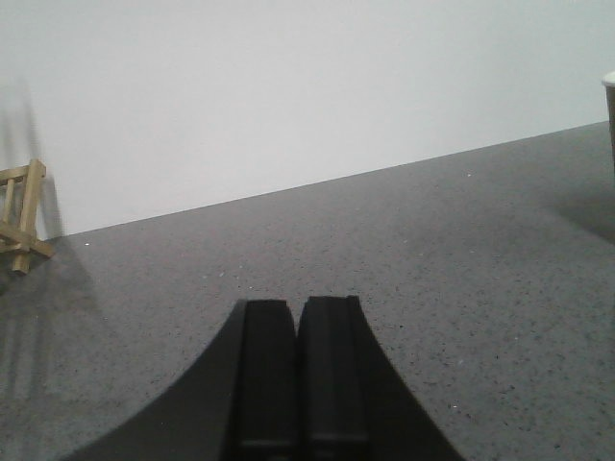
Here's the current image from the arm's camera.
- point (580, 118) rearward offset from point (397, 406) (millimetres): 632
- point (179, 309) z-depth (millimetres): 425
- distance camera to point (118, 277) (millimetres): 525
